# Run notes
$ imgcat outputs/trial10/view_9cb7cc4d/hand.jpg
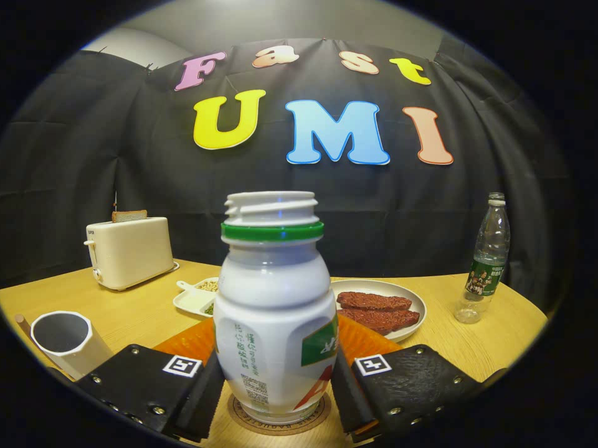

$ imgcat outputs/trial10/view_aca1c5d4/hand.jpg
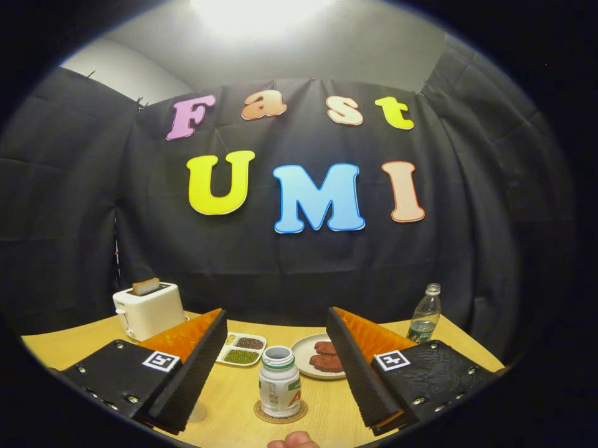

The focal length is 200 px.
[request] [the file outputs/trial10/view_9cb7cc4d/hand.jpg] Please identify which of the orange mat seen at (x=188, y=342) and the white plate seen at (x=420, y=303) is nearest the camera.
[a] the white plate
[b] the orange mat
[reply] b
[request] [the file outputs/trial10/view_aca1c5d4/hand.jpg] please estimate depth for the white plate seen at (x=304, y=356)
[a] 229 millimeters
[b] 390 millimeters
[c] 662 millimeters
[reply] b
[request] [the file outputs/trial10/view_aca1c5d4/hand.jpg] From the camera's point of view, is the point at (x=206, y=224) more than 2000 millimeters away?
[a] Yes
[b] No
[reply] b
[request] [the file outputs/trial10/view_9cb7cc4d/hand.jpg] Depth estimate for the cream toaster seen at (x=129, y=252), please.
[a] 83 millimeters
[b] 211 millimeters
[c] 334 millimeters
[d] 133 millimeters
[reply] c
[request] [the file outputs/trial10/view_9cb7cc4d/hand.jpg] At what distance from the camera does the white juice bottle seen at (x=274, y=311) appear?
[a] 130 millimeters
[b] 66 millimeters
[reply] b
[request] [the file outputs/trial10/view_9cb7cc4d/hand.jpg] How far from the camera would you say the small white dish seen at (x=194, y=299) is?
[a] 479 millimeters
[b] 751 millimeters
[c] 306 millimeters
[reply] c
